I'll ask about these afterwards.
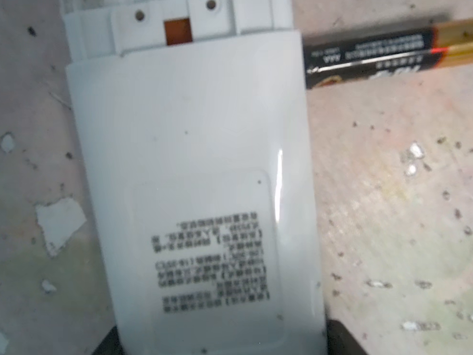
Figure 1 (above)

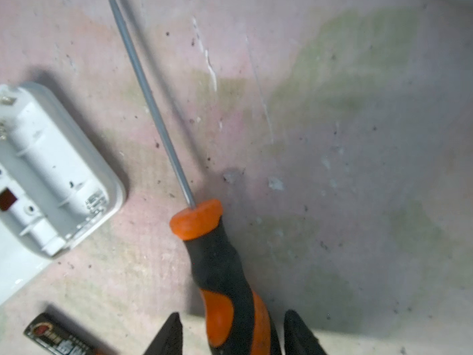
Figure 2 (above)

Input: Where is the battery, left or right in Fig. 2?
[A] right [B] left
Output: B
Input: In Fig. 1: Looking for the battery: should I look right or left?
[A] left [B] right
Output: B
